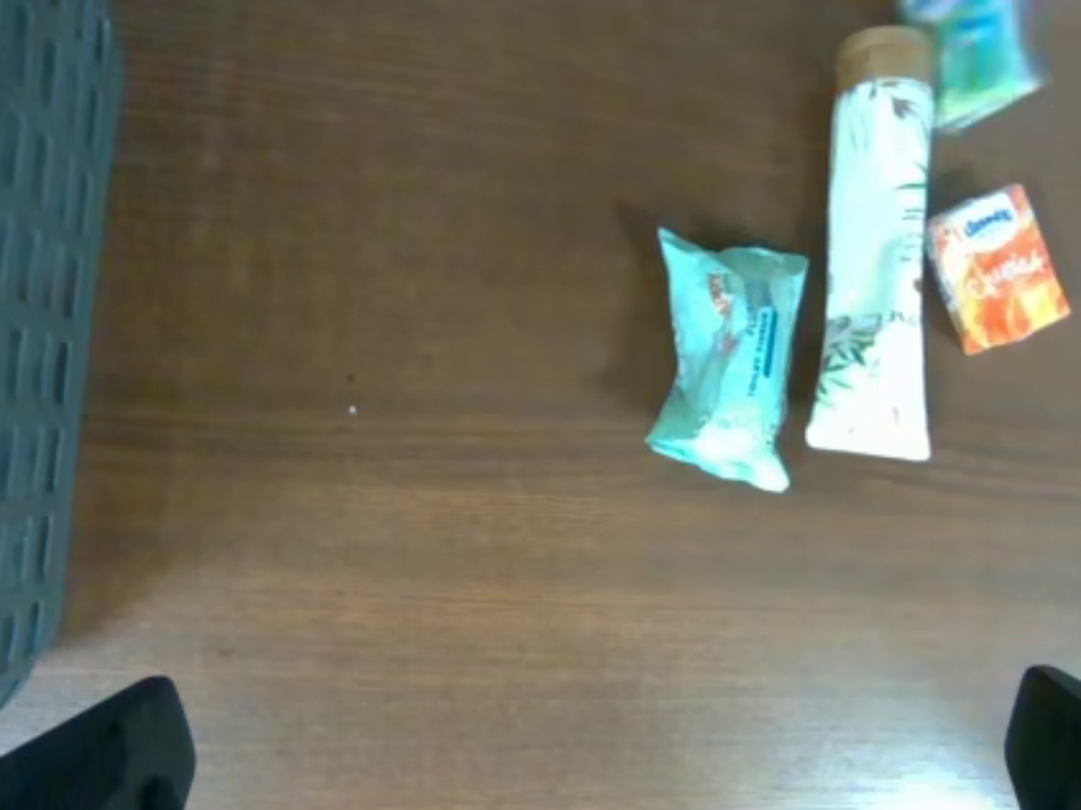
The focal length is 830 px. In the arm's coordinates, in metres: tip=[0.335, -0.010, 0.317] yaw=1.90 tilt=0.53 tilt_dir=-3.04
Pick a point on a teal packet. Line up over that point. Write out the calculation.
Teal packet: pixel (737, 287)
Where the gripper would land: (516, 528)
Offset right in the image ~ 0.099 m
Offset up in the image ~ 0.115 m
Image right, in the arm's axes = (cos(yaw), sin(yaw)) = (cos(1.90), sin(1.90)) = (-0.323, 0.946)
Image up, in the arm's axes = (-sin(yaw), cos(yaw)) = (-0.946, -0.323)
Move = offset right * image right + offset up * image up = 0.099 * (-0.323, 0.946) + 0.115 * (-0.946, -0.323) = (-0.141, 0.057) m
Target = tip + move = (0.335, -0.010) + (-0.141, 0.057) = (0.194, 0.047) m
Distance to move = sqrt((-0.141)**2 + 0.057**2) = 0.152 m
Lined up to begin with (within 0.02 m)? 0.152 >= 0.02, so no
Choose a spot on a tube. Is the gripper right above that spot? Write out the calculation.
Tube: pixel (867, 422)
Where the gripper would land: (516, 528)
Offset right in the image ~ 0.166 m
Offset up in the image ~ 0.054 m
Image right, in the arm's axes = (cos(yaw), sin(yaw)) = (cos(1.90), sin(1.90)) = (-0.323, 0.946)
Image up, in the arm's axes = (-sin(yaw), cos(yaw)) = (-0.946, -0.323)
Move = offset right * image right + offset up * image up = 0.166 * (-0.323, 0.946) + 0.054 * (-0.946, -0.323) = (-0.105, 0.140) m
Target = tip + move = (0.335, -0.010) + (-0.105, 0.140) = (0.230, 0.130) m
Distance to move = sqrt((-0.105)**2 + 0.140**2) = 0.175 m
Lined up (within 0.02 m)? 0.175 >= 0.02, so no
